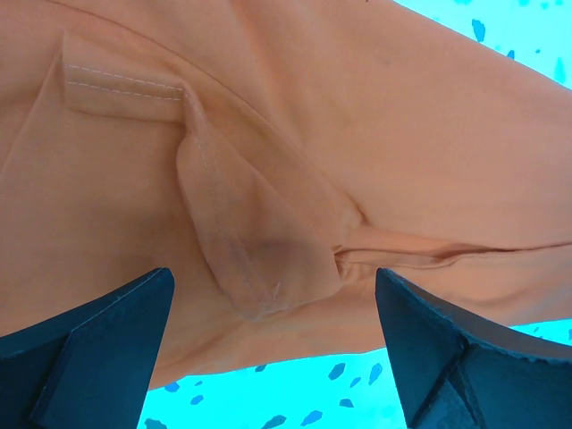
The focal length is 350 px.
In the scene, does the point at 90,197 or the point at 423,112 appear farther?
the point at 423,112

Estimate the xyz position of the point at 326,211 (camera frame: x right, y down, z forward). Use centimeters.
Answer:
(2.1, -0.4, 20.9)

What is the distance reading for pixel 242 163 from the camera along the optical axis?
0.174m

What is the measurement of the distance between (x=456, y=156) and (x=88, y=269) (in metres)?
0.233

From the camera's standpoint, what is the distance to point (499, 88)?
23.6 cm

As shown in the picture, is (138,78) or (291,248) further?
(291,248)

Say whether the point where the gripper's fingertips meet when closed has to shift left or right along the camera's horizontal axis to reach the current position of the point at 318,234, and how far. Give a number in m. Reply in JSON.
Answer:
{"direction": "right", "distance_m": 0.024}

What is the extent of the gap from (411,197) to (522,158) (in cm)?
10.9

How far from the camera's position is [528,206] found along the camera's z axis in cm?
28.7

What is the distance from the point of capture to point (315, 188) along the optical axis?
201 mm

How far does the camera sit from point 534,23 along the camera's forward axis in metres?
0.233

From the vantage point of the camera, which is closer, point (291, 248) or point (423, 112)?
point (291, 248)

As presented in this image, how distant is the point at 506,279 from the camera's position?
30.1cm

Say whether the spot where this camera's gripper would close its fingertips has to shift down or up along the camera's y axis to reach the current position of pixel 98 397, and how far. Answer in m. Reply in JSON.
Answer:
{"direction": "down", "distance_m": 0.022}

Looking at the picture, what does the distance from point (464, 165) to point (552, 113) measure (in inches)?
3.73

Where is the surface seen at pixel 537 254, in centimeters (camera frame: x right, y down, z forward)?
(22.4, 3.4, 31.4)

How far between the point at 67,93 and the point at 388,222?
0.618 feet

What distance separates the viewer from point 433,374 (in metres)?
0.089

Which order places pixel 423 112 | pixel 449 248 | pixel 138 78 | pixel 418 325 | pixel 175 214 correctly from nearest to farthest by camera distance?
pixel 418 325, pixel 138 78, pixel 175 214, pixel 423 112, pixel 449 248

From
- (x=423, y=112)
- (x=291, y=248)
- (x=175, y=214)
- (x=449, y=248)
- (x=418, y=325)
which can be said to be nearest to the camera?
(x=418, y=325)

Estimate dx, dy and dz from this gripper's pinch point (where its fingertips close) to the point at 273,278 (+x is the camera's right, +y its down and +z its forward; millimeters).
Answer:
(-2, 10, 50)

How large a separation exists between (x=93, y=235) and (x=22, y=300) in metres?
0.043

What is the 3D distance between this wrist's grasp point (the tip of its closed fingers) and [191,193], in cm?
5.7

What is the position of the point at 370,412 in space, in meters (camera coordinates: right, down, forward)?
(0.066, 0.164, 0.290)

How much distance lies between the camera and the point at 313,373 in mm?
249

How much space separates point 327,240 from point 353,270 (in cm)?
3.6

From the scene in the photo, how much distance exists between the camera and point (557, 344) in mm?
70
